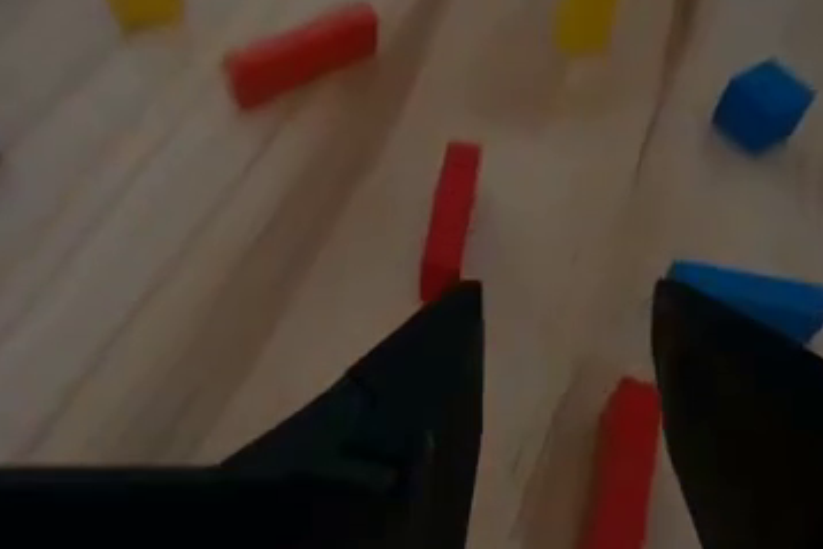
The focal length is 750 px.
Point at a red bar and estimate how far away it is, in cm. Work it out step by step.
Pixel: (279, 63)
Edge pixels: (231, 85), (376, 21)
Apparent span = sqrt((376 - 231)^2 + (85 - 21)^2) = 158 px
Real span: about 7.5 cm
Distance from the camera = focal length * real span / apparent span = 750 * 7.5 / 158 = 35.6 cm
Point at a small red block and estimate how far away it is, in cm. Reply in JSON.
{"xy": [612, 545], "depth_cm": 22.1}
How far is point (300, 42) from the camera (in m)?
0.347
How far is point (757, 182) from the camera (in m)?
0.356
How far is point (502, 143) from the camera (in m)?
0.352
